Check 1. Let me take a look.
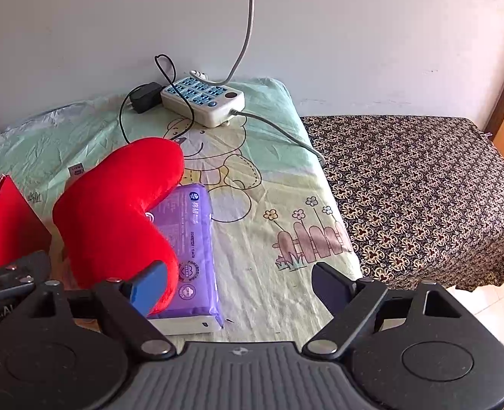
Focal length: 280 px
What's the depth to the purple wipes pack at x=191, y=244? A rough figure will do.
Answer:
26 centimeters
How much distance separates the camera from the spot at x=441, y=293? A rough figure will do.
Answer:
7 centimeters
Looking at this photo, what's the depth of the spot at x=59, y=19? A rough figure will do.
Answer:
39 centimeters
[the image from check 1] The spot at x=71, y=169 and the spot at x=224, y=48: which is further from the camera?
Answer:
The spot at x=224, y=48
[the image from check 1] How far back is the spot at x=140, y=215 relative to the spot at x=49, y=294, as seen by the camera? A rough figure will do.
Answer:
15 centimeters
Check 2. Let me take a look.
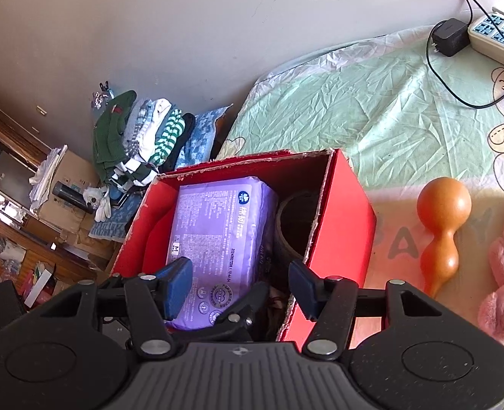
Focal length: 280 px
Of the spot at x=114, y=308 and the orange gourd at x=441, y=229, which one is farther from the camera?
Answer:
The orange gourd at x=441, y=229
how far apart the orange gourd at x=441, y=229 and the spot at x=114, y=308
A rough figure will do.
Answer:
25 centimeters
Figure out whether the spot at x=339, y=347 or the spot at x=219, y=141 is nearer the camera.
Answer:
The spot at x=339, y=347
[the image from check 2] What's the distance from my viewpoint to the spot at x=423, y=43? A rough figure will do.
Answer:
36 centimeters
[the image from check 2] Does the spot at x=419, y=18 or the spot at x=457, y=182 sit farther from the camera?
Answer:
The spot at x=419, y=18
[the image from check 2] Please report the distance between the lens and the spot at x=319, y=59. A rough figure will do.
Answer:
52 centimeters
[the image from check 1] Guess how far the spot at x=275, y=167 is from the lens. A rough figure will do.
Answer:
41 centimeters
